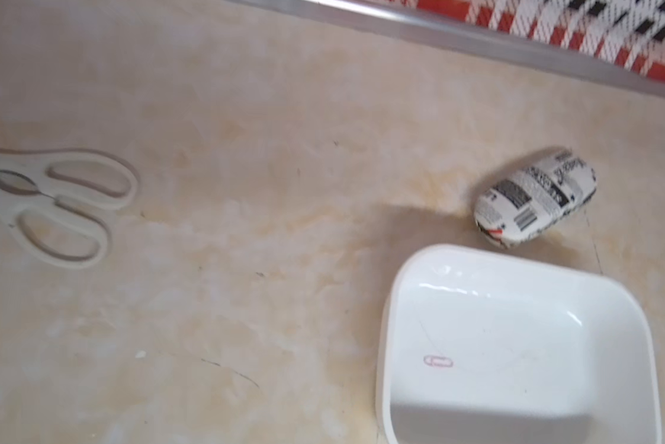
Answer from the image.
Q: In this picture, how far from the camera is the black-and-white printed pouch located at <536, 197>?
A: About 39.4 centimeters
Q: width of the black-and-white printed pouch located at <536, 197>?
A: About 6.5 centimeters
